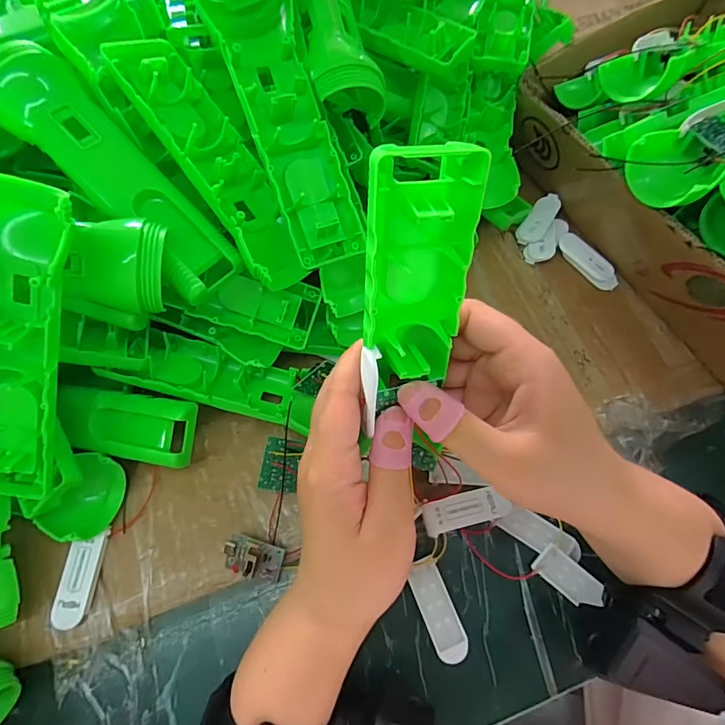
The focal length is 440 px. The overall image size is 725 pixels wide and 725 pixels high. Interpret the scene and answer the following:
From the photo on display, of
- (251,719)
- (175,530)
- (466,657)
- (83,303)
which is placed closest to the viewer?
(251,719)

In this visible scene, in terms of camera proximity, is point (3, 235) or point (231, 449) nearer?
point (3, 235)

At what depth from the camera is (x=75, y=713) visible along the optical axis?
252 millimetres

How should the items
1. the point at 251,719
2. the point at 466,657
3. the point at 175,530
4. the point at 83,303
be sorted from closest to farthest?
the point at 251,719
the point at 83,303
the point at 466,657
the point at 175,530

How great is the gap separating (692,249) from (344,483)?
25.7 centimetres

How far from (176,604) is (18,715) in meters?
0.10

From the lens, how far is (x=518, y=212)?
364 mm

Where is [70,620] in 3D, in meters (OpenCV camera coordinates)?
(-0.176, 0.155, 0.263)

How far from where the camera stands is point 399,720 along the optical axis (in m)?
0.20

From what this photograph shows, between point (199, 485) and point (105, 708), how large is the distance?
131mm

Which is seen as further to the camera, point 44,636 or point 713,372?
point 713,372

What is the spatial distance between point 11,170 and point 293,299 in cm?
20.0

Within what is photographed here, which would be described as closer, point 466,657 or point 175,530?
point 466,657

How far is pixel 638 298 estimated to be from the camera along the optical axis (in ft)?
1.10

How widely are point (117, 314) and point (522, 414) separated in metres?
0.22

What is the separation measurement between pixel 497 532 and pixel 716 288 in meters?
0.20

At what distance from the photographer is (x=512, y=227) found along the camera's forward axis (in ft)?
1.19

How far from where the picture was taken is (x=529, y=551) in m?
0.28

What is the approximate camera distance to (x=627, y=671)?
0.654 feet

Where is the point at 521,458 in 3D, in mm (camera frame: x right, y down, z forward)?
(66, 40, 182)

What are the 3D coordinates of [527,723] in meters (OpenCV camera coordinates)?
(0.134, 0.292, 0.354)

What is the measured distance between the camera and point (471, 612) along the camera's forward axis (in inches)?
10.60

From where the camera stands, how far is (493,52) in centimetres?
33.6
